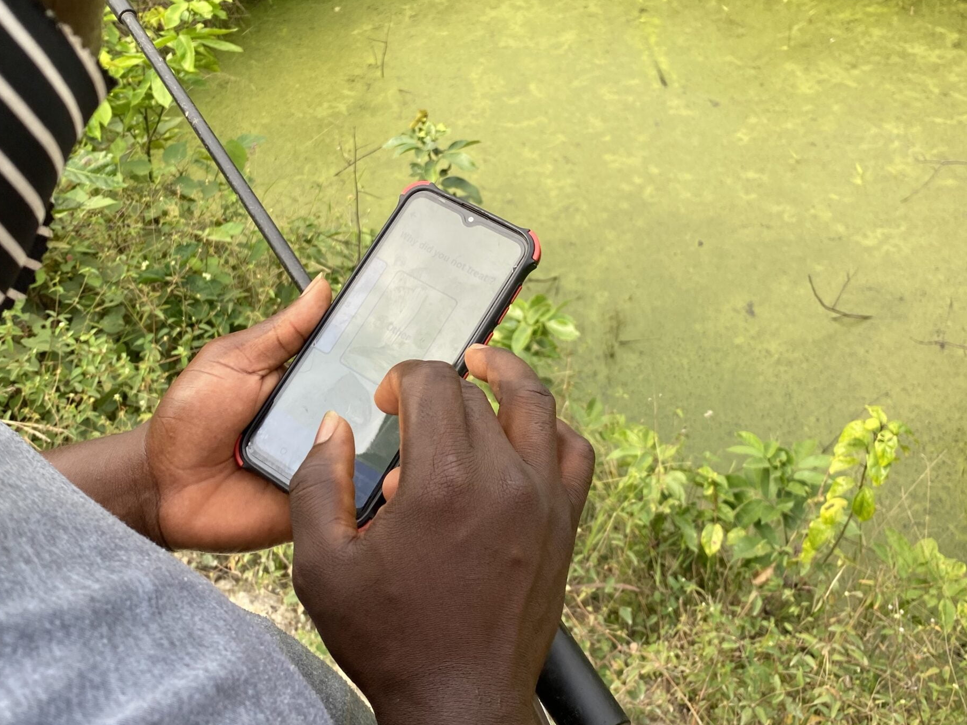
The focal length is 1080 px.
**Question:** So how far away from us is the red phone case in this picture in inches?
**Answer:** roughly 17.4 inches

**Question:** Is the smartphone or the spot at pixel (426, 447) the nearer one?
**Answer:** the spot at pixel (426, 447)

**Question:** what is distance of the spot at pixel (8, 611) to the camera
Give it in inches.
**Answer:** roughly 9.6 inches

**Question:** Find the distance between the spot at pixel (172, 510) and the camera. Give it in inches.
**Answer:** roughly 17.7 inches

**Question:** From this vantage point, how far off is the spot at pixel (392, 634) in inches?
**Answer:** roughly 11.5 inches

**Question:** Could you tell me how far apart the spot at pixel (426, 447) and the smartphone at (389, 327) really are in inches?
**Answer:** roughly 6.3 inches

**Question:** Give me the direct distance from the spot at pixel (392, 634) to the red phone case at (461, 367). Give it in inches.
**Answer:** roughly 6.5 inches

